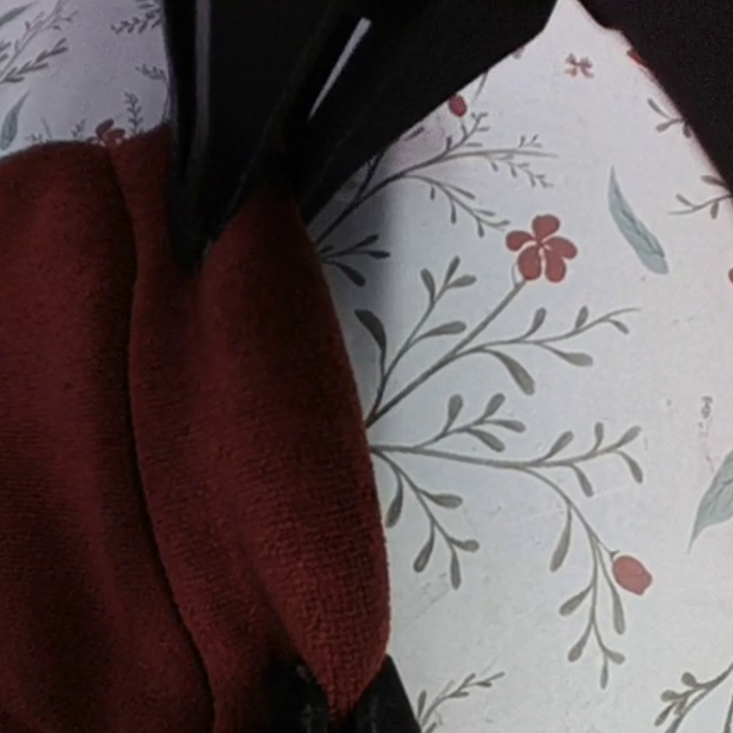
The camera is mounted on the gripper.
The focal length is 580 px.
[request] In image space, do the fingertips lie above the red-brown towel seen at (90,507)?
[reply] No
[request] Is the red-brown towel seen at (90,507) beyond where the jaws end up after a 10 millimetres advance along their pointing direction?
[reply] Yes
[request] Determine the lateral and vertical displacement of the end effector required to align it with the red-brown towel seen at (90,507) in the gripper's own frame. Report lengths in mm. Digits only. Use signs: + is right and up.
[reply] [-50, +19]
